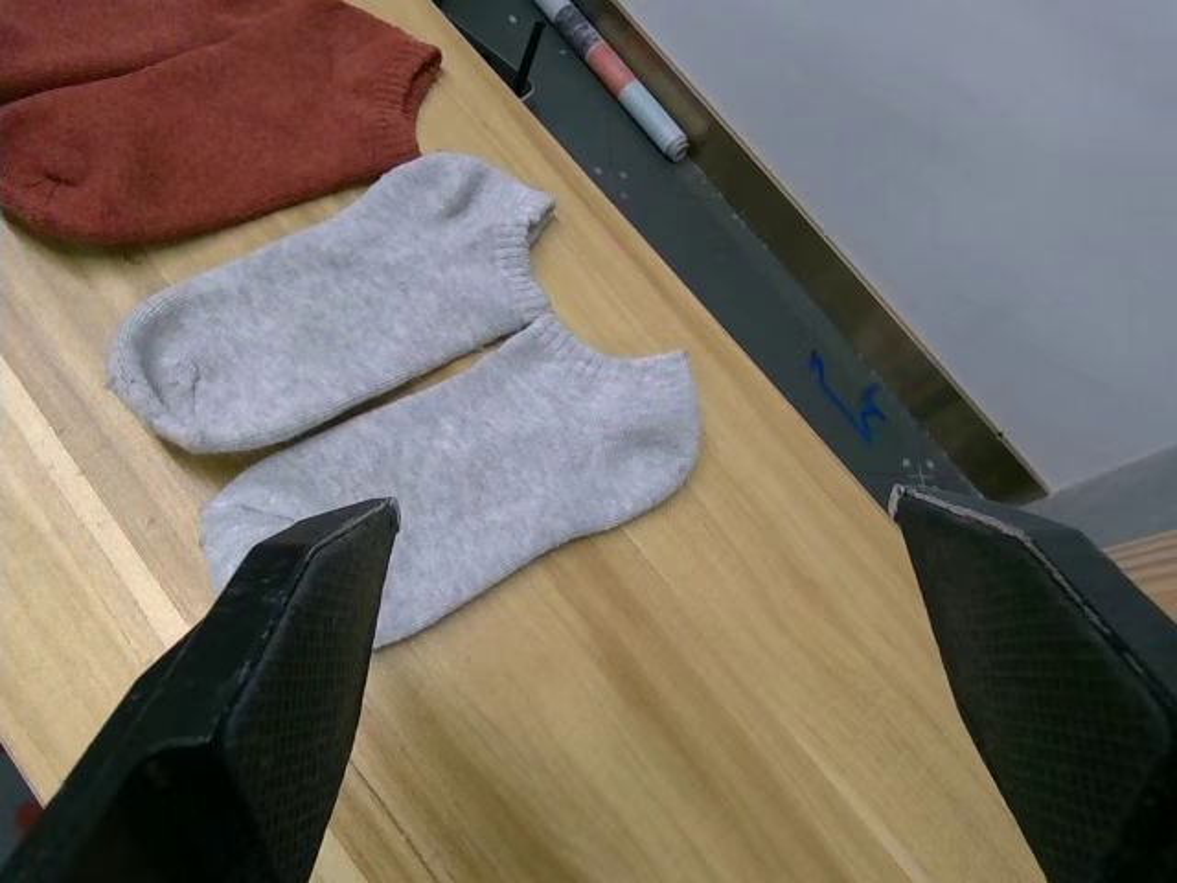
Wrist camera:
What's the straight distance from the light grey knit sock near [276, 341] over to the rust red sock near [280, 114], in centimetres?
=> Roughly 11.9 cm
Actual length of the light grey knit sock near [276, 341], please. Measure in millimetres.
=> Roughly 192 mm
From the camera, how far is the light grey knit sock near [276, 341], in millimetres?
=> Roughly 273 mm
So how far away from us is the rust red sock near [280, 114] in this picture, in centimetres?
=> Roughly 32.0 cm
